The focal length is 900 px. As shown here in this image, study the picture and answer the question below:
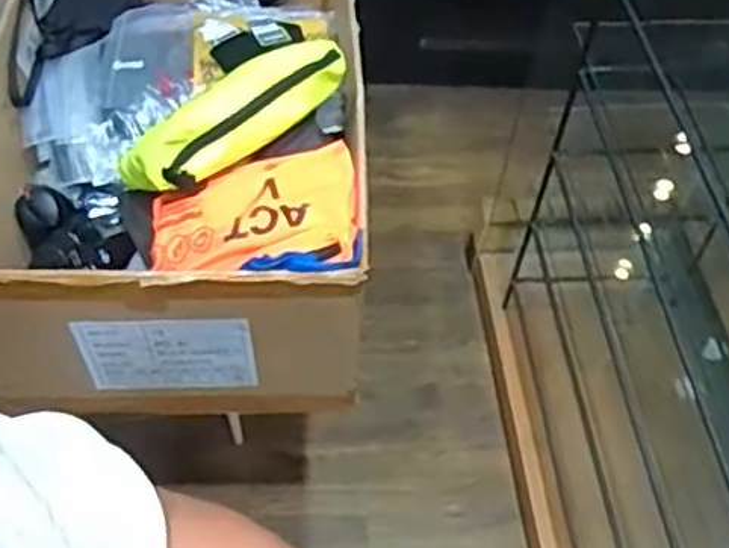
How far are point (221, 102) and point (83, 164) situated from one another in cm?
28.7

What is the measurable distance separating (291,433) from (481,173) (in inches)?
33.25

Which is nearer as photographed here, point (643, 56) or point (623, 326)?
point (643, 56)

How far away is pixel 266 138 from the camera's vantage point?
1.109 m

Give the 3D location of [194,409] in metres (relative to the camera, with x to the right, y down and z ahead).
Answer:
(-0.234, 0.185, 1.234)

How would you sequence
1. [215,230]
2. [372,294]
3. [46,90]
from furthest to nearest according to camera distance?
[372,294] → [46,90] → [215,230]

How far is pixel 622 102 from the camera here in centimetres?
135.6

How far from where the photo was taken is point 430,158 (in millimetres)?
2197

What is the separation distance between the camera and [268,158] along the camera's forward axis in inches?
43.42

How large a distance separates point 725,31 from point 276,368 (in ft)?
2.917

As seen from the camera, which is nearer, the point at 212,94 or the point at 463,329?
the point at 212,94

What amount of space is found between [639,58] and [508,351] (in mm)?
658

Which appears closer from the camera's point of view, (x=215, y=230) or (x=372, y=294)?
(x=215, y=230)

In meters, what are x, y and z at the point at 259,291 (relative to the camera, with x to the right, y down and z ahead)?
(-0.120, 0.019, 1.017)

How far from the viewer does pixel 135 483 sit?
0.438 m

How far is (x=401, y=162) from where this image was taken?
219.9 centimetres

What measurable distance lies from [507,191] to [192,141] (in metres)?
0.914

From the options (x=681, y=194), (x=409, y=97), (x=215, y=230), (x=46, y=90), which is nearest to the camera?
(x=215, y=230)

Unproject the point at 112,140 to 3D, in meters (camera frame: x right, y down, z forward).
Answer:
(-0.354, -0.188, 1.228)

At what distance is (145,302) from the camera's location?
1.026 metres

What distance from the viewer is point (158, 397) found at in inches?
47.54

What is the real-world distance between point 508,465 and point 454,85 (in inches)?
38.24

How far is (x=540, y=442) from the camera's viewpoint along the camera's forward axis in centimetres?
167.8
